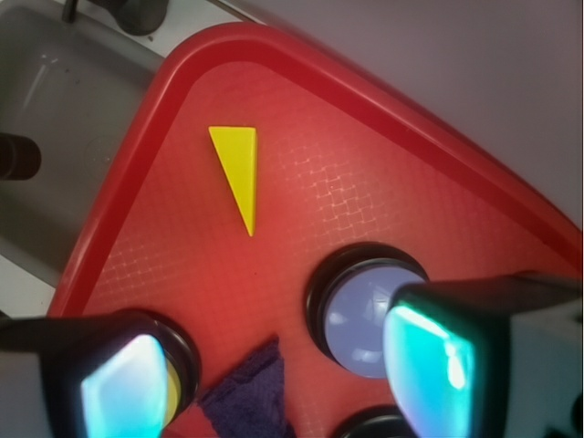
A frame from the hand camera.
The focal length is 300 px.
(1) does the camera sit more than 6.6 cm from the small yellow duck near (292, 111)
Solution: not in view
